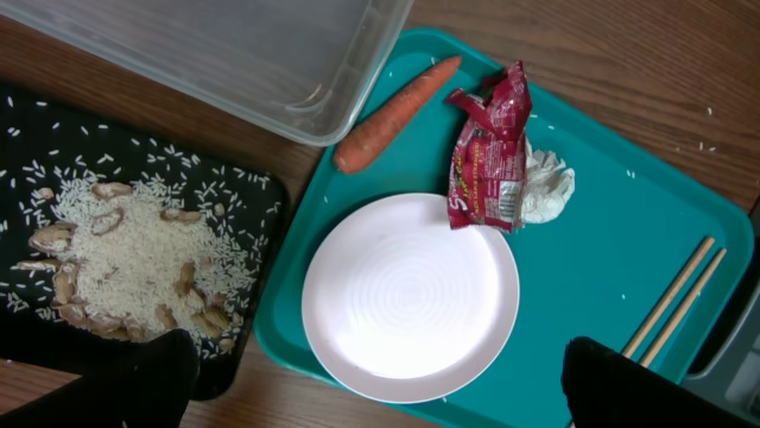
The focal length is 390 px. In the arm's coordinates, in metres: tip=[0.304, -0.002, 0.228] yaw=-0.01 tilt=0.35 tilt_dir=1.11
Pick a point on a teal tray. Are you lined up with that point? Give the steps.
Teal tray: pixel (602, 257)
Where the gripper would land: (336, 215)
Offset right in the image: about 0.254 m
Offset up in the image: about -0.044 m
Image right, in the arm's axes = (cos(yaw), sin(yaw)) = (cos(-0.01), sin(-0.01)) = (1.000, -0.010)
Image up, in the arm's axes = (-sin(yaw), cos(yaw)) = (0.010, 1.000)
Move = offset right * image right + offset up * image up = 0.254 * (1.000, -0.010) + (-0.044) * (0.010, 1.000) = (0.254, -0.047) m
New position = tip + move = (0.304, -0.002) + (0.254, -0.047) = (0.558, -0.049) m
Distance to move = sqrt(0.254^2 + (-0.047)^2) = 0.258 m
Lined up (within 0.02 m)? 0.258 >= 0.02, so no
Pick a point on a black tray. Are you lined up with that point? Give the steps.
Black tray: pixel (40, 342)
Where the gripper would land: (336, 215)
Offset right in the image: about -0.232 m
Offset up in the image: about -0.099 m
Image right, in the arm's axes = (cos(yaw), sin(yaw)) = (cos(-0.01), sin(-0.01)) = (1.000, -0.010)
Image up, in the arm's axes = (-sin(yaw), cos(yaw)) = (0.010, 1.000)
Move = offset right * image right + offset up * image up = -0.232 * (1.000, -0.010) + (-0.099) * (0.010, 1.000) = (-0.233, -0.097) m
New position = tip + move = (0.304, -0.002) + (-0.233, -0.097) = (0.071, -0.099) m
Distance to move = sqrt((-0.233)^2 + (-0.097)^2) = 0.252 m
Lined up (within 0.02 m)? 0.252 >= 0.02, so no
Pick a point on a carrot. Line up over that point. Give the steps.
Carrot: pixel (371, 137)
Where the gripper would land: (336, 215)
Offset right in the image: about 0.025 m
Offset up in the image: about 0.063 m
Image right, in the arm's axes = (cos(yaw), sin(yaw)) = (cos(-0.01), sin(-0.01)) = (1.000, -0.010)
Image up, in the arm's axes = (-sin(yaw), cos(yaw)) = (0.010, 1.000)
Move = offset right * image right + offset up * image up = 0.025 * (1.000, -0.010) + 0.063 * (0.010, 1.000) = (0.026, 0.063) m
New position = tip + move = (0.304, -0.002) + (0.026, 0.063) = (0.330, 0.061) m
Distance to move = sqrt(0.026^2 + 0.063^2) = 0.068 m
Lined up to begin with (within 0.02 m)? 0.068 >= 0.02, so no
